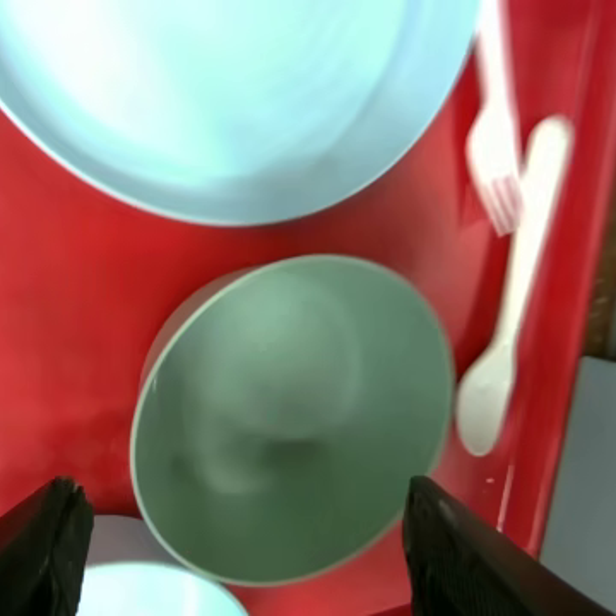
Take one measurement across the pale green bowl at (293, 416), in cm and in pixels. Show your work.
Actual span ~ 12.3 cm
Opposite edges: (188, 567), (392, 272)
Apparent span = sqrt((392 - 188)**2 + (567 - 272)**2) = 359 px
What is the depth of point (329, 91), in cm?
20.5
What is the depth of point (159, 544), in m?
0.196
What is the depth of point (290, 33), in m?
0.195
